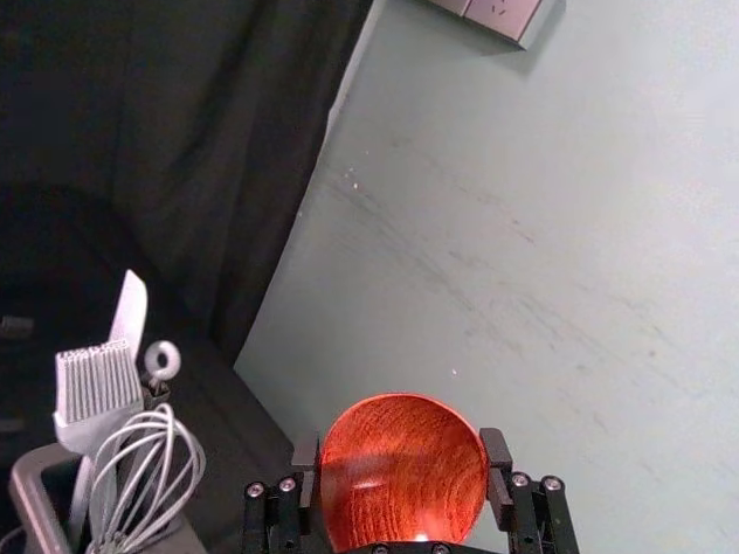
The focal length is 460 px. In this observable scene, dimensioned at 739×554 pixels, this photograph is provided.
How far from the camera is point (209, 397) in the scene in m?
0.531

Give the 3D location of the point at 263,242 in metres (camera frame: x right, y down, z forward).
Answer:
(-0.202, -0.066, 0.881)

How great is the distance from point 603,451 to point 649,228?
29.7 cm

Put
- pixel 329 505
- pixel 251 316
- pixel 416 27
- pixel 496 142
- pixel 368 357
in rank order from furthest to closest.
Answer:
pixel 251 316 > pixel 368 357 > pixel 416 27 > pixel 496 142 > pixel 329 505

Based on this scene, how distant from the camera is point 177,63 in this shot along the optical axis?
0.680 meters

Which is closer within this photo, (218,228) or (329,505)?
(329,505)

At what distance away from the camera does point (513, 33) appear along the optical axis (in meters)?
0.585

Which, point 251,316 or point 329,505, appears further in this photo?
point 251,316

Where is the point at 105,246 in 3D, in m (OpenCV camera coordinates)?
(-0.382, -0.045, 0.661)

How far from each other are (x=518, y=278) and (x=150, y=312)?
50.2cm

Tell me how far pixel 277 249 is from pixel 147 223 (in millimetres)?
236

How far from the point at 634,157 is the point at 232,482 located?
581mm

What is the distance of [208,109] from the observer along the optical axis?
74.4cm

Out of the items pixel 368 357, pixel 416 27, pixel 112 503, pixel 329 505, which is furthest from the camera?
pixel 368 357

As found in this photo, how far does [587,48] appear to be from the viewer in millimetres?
567

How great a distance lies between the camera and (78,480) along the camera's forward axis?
22.6cm

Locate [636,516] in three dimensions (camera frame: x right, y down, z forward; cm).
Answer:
(34.5, 30.9, 59.0)

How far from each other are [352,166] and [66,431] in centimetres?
66.6

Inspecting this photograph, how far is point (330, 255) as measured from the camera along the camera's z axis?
85.5 centimetres

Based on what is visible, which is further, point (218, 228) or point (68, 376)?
point (218, 228)

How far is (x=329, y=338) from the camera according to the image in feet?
2.886

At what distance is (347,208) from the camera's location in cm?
81.9

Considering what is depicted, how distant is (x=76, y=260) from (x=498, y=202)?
58.4cm
